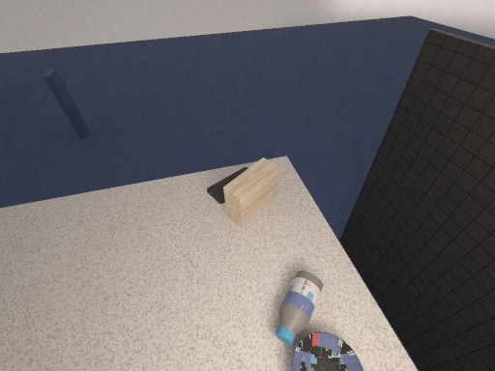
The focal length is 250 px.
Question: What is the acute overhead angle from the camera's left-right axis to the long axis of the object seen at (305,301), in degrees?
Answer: 58

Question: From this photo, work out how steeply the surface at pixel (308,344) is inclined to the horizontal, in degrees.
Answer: 57

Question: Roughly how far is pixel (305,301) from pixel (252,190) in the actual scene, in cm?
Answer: 24

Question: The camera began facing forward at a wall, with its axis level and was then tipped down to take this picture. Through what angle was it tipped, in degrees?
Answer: 44

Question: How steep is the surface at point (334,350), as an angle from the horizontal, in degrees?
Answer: 52

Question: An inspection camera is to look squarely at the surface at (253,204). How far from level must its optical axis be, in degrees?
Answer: 0

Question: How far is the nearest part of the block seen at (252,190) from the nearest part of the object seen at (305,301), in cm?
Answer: 17

